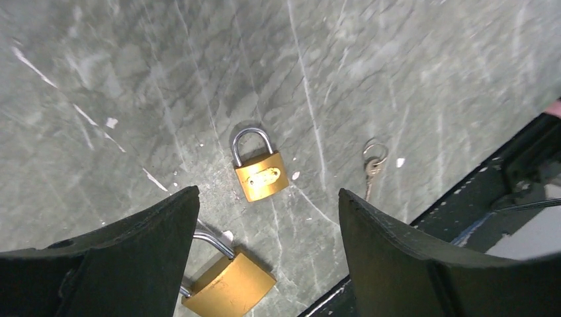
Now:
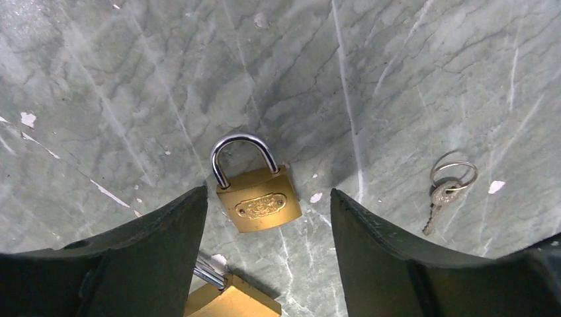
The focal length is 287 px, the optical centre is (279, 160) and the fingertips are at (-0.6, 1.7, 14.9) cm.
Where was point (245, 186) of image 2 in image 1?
[254, 163]
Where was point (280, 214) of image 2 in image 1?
[276, 184]
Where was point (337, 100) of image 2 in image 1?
[304, 107]
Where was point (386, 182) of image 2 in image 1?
[337, 162]
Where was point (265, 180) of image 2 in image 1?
[266, 158]
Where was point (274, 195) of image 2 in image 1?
[272, 168]
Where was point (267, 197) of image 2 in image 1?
[268, 170]
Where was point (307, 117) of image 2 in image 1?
[289, 118]
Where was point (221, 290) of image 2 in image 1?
[231, 259]
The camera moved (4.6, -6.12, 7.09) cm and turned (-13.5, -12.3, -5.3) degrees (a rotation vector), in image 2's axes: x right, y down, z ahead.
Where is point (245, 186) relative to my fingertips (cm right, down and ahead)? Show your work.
Match in image 1: (254, 163)
Lens distortion: small
Without the rotation = (254, 163) rotated by (13.5, 12.3, 5.3) degrees = (319, 94)
Disparity in y = 94 - 186 = -92 px
Pixels from centre = 94 - 160 = -66 px
Depth = (focal length × move down - pixels from centre × move ahead) / disparity = (287 × (-6.12) - (-66) × 7.09) / (-92) = (-1756.44 - (-467.94)) / (-92) = -1288.5 / (-92) = 14.0 cm
Right of the camera = (x - centre x) × depth / focal length = (245 - 279) × 14.0 / 287 = -1.7 cm
Down from the camera = (y - centre y) × depth / focal length = (186 - 160) × 14.0 / 287 = 1.3 cm
Offset = (right, down, depth) - fingertips = (-1.7, 1.3, 14.0) - (-0.6, 1.7, 14.9) = (-1.1, -0.4, -0.9) cm
Between the fingers? maybe
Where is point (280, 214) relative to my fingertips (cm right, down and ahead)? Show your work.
Match in image 1: (276, 184)
Lens distortion: small
Without the rotation = (276, 184) rotated by (13.5, 12.3, 5.3) degrees = (340, 118)
Disparity in y = 118 - 214 = -96 px
Pixels from centre = 118 - 160 = -42 px
Depth = (focal length × move down - pixels from centre × move ahead) / disparity = (287 × (-6.12) - (-42) × 7.09) / (-96) = (-1756.44 - (-297.78)) / (-96) = -1458.66 / (-96) = 15.2 cm
Right of the camera = (x - centre x) × depth / focal length = (280 - 279) × 15.2 / 287 = 0.1 cm
Down from the camera = (y - centre y) × depth / focal length = (214 - 160) × 15.2 / 287 = 2.9 cm
Offset = (right, down, depth) - fingertips = (0.1, 2.9, 15.2) - (-0.6, 1.7, 14.9) = (0.7, 1.2, 0.3) cm
Between the fingers? yes
